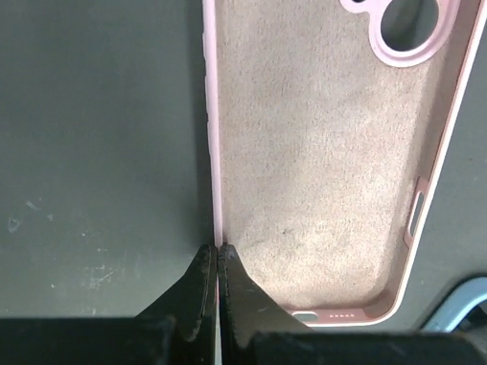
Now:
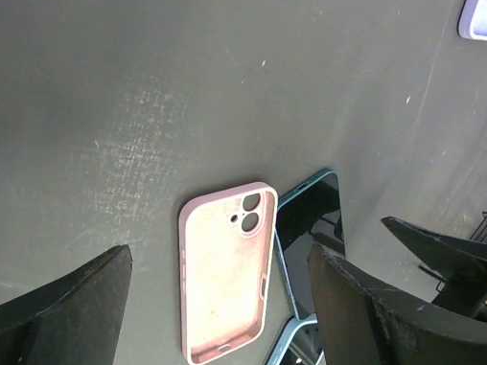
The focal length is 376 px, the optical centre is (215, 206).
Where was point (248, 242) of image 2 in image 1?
[394, 81]
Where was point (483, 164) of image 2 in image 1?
out of view
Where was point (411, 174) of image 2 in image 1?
out of view
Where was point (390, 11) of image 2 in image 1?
out of view
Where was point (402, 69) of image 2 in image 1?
out of view
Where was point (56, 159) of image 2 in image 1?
out of view
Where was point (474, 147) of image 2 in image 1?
out of view
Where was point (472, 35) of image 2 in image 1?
out of view
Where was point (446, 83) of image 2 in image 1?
out of view
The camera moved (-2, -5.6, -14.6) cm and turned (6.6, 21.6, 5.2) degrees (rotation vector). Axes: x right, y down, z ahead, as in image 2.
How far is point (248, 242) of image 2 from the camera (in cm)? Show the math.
Same point in image 1: (394, 81)
Lens distortion: small
With the camera's turn undone = (394, 81) rotated by (-6.6, -21.6, -5.2) degrees = (229, 129)
Parallax in y = 129 − 242 = -113 px
Pixels from centre = 129 − 206 = -77 px
Depth = (focal length × move down − pixels from centre × move ahead) / parallax = (376 × (-5.6) − (-77) × (-14.6)) / (-113) = (-2105.6 − 1124.2) / (-113) = -3229.8 / (-113) = 28.6 cm
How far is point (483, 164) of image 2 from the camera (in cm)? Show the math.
Same point in image 1: out of view, so can't triangulate
Depth by eye ≈ 46.7 cm
